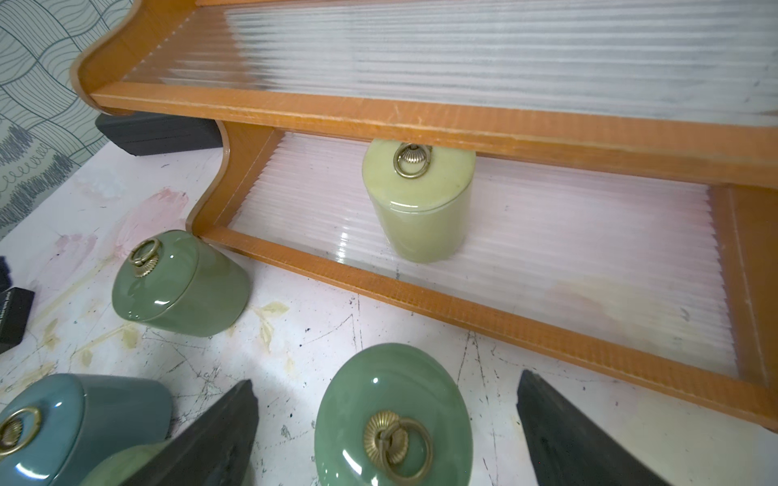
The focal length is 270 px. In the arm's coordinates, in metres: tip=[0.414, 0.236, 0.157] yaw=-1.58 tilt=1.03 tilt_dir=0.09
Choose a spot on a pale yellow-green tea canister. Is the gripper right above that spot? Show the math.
Pale yellow-green tea canister: pixel (417, 179)
Spot straight below the gripper: (401, 400)
Error right in the image ~ 0.016 m
Error up in the image ~ 0.113 m
Image right, in the arm's axes = (cos(yaw), sin(yaw)) = (cos(-1.58), sin(-1.58)) = (-0.009, -1.000)
Image up, in the arm's axes = (-sin(yaw), cos(yaw)) = (1.000, -0.009)
Move = error right * image right + error up * image up = 0.016 * (-0.009, -1.000) + 0.113 * (1.000, -0.009) = (0.113, -0.017) m
Goal = tip + move = (0.414, 0.236) + (0.113, -0.017) = (0.527, 0.219) m
Length of the move = sqrt(0.113**2 + (-0.017)**2) = 0.114 m
Lined up (within 0.02 m)? 0.114 >= 0.02, so no
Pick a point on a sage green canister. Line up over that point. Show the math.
Sage green canister: pixel (182, 289)
Spot straight below the gripper: (401, 400)
Error right in the image ~ -0.172 m
Error up in the image ~ 0.072 m
Image right, in the arm's axes = (cos(yaw), sin(yaw)) = (cos(-1.58), sin(-1.58)) = (-0.009, -1.000)
Image up, in the arm's axes = (-sin(yaw), cos(yaw)) = (1.000, -0.009)
Move = error right * image right + error up * image up = -0.172 * (-0.009, -1.000) + 0.072 * (1.000, -0.009) = (0.074, 0.171) m
Goal = tip + move = (0.414, 0.236) + (0.074, 0.171) = (0.488, 0.407) m
Length of the move = sqrt(0.074**2 + 0.171**2) = 0.186 m
Already lined up (within 0.02 m)? 0.186 >= 0.02, so no
